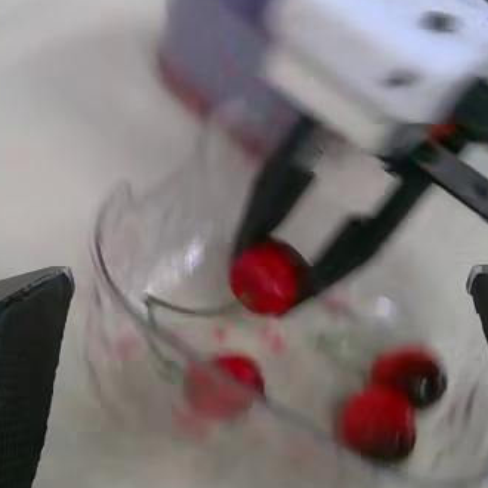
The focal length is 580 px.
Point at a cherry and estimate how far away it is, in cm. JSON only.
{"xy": [407, 368], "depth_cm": 24.0}
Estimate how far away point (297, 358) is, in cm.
24.1
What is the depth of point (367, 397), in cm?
23.0
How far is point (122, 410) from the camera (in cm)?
20.7
